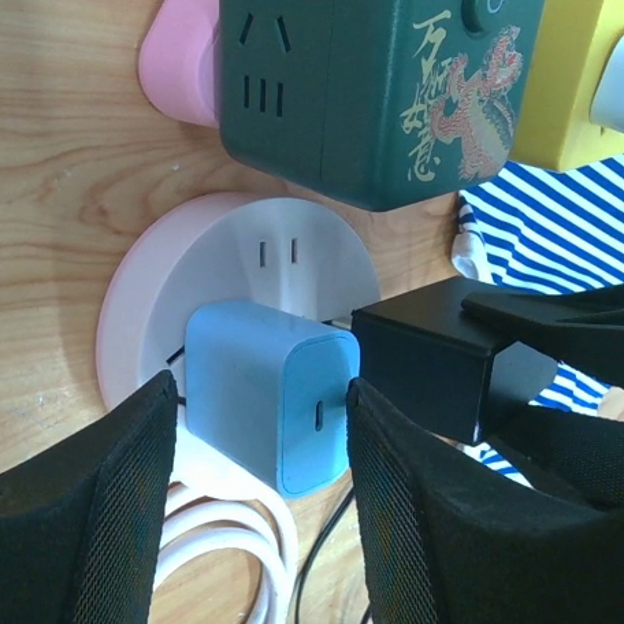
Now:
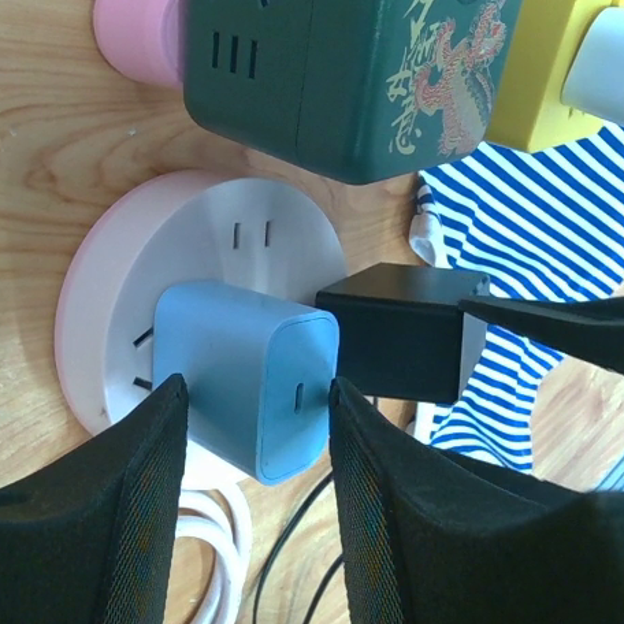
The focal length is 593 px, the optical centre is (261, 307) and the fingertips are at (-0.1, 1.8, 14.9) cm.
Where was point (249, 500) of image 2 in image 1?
[296, 515]
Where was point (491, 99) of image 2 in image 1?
[513, 123]
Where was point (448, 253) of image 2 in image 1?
[492, 271]
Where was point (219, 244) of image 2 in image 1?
[245, 262]
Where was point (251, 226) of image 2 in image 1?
[276, 244]
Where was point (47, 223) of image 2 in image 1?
[99, 254]
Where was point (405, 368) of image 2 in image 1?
[441, 392]
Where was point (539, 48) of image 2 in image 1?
[565, 70]
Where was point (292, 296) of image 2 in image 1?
[321, 316]
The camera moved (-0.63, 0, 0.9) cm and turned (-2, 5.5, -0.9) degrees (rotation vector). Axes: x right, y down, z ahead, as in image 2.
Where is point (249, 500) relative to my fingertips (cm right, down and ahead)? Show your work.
Same point in image 1: (296, 515)
Lens distortion: small, but the point shifts too little to triangulate reliably
Estimated depth ≈ 25.0 cm
Right of the camera = (x − centre x) × depth ÷ focal length = (249 − 261) × 25.0 ÷ 593 = -0.5 cm
Down from the camera = (y − centre y) × depth ÷ focal length = (500 − 307) × 25.0 ÷ 593 = 8.1 cm
From the fingertips = (right, down, depth) − fingertips = (-0.5, 8.1, 25.0) − (-0.1, 1.8, 14.9) = (-0.4, 6.3, 10.1) cm
Between the fingers? no
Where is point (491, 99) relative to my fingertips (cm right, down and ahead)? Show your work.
Same point in image 1: (513, 123)
Lens distortion: small
Corrected for the turn = (513, 123) rotated by (2, -5.5, 0.9) degrees = (454, 110)
Shift in x = 454 − 491 = -37 px
Pixels from centre = 454 − 261 = 193 px
Depth = (focal length × move right − pixels from centre × move ahead) ÷ shift = (593 × (-0.63) − 193 × 0.9) ÷ (-37) = (-373.59 − 173.7) ÷ (-37) = -547.29 ÷ (-37) = 14.8 cm
Right of the camera = (x − centre x) × depth ÷ focal length = (491 − 261) × 14.8 ÷ 593 = 5.7 cm
Down from the camera = (y − centre y) × depth ÷ focal length = (99 − 307) × 14.8 ÷ 593 = -5.2 cm
From the fingertips = (right, down, depth) − fingertips = (5.7, -5.2, 14.8) − (-0.1, 1.8, 14.9) = (5.8, -7.0, -0.1) cm
Between the fingers? no
